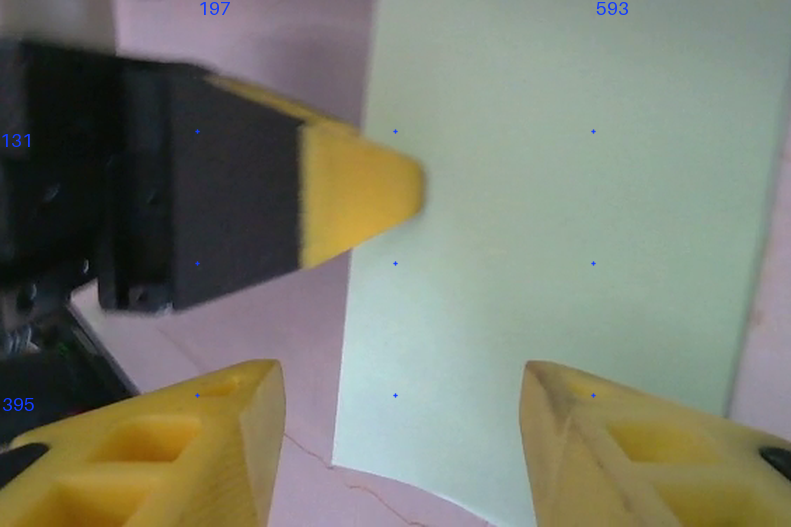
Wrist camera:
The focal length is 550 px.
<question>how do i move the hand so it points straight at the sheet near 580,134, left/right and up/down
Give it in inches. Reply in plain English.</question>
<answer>Needs 1.9 inches right and 0.8 inches up to point at the sheet near 580,134.</answer>
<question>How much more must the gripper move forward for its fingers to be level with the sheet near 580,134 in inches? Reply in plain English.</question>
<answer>Looks like 2.7 inches.</answer>
